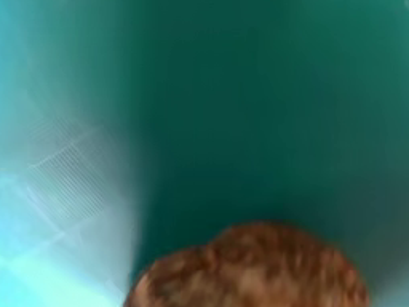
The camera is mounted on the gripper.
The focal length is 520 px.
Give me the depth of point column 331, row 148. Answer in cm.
Point column 331, row 148 appears at a camera distance of 7.6 cm.
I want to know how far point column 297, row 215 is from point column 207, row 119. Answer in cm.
As the crow flies, point column 297, row 215 to point column 207, row 119 is 2.2 cm.
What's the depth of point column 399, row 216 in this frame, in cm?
The distance between the lens and point column 399, row 216 is 8.2 cm.
